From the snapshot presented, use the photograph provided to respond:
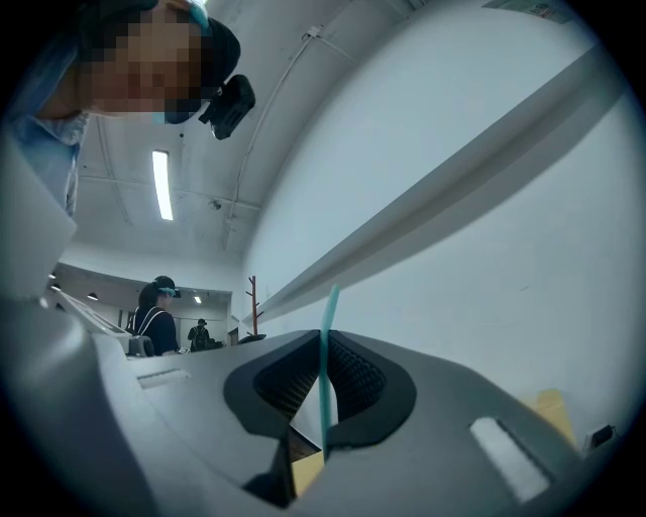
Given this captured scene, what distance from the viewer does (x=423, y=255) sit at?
515 millimetres

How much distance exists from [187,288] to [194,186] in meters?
2.12

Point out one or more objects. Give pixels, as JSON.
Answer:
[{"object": "strip light", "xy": [162, 186]}]

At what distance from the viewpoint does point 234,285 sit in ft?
10.17

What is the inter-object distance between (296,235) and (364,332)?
75.5 cm

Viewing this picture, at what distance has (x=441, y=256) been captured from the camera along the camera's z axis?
460mm

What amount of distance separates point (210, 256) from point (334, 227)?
11.841 feet

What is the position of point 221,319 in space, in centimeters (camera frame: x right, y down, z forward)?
(-385.3, 238.6, 484.7)

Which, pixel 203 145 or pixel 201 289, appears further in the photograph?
pixel 201 289

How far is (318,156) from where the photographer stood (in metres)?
1.01

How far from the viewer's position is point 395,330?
552 millimetres

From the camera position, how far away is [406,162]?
0.45 metres

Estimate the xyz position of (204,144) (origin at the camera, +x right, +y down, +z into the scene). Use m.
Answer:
(-1.555, -1.444, 1.404)

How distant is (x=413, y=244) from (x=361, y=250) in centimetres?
26.5

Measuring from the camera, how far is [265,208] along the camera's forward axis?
2082mm

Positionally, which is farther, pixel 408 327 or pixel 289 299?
pixel 289 299

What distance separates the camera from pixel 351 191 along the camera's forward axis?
663 millimetres

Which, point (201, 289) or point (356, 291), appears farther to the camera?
point (201, 289)
